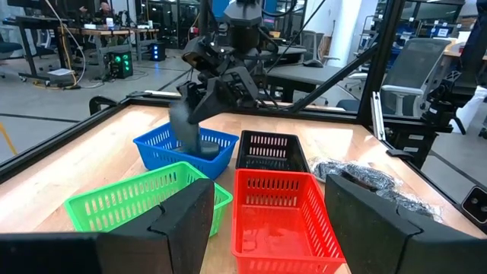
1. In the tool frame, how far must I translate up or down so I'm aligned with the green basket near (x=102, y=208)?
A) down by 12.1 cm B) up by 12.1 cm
A) down by 12.1 cm
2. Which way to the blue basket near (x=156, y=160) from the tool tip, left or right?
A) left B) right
A) left
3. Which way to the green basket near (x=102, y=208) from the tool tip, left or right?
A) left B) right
A) left
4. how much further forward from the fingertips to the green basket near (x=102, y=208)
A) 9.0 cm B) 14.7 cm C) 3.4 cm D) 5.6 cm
B) 14.7 cm
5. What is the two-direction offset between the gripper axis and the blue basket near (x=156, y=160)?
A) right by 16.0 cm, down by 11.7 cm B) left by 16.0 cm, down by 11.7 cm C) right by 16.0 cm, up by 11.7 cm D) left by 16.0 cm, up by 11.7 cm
B) left by 16.0 cm, down by 11.7 cm
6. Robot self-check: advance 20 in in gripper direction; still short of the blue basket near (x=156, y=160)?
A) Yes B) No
B) No
